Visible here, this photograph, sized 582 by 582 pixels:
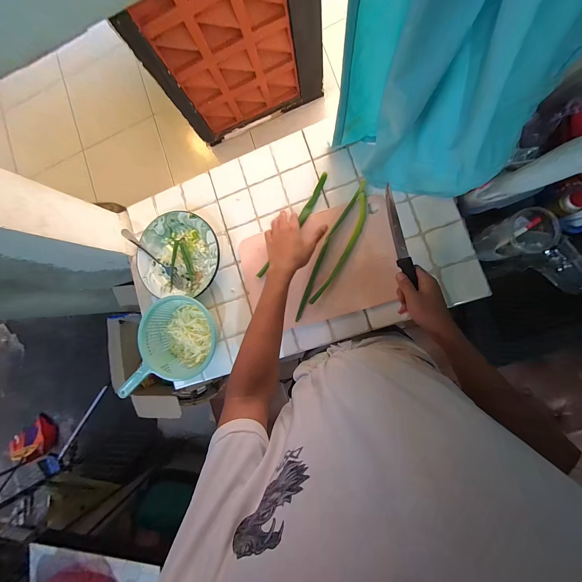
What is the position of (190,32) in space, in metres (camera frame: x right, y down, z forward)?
(-0.413, -1.064, 1.005)

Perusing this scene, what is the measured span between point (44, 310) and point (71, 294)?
94 millimetres

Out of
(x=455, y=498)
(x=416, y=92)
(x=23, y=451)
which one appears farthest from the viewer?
(x=23, y=451)

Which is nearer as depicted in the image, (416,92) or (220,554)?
(220,554)

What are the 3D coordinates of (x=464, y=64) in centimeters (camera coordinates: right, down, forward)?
(22.0, -28.7, 31.0)

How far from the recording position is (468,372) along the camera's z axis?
1.269 ft

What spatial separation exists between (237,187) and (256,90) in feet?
3.682

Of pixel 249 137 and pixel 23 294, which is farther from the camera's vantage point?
pixel 249 137

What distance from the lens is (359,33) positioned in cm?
29.2

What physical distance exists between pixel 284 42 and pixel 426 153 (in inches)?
46.67

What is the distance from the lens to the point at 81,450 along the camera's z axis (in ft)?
5.441

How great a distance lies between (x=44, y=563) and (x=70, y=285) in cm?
91.7

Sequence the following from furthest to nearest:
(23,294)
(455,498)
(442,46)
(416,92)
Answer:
(23,294)
(416,92)
(442,46)
(455,498)

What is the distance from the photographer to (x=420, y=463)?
0.651 feet

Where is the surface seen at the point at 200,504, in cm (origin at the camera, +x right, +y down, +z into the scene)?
(-8.9, 20.9, 24.0)

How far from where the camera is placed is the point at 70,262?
61.8 cm

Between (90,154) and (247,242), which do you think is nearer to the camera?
(247,242)

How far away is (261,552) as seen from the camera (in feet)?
0.567

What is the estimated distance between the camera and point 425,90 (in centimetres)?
31.7

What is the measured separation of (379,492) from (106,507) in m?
1.411

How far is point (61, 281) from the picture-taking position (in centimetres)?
81.6

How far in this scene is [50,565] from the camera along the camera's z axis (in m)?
0.815

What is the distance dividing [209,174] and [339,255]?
0.386 metres
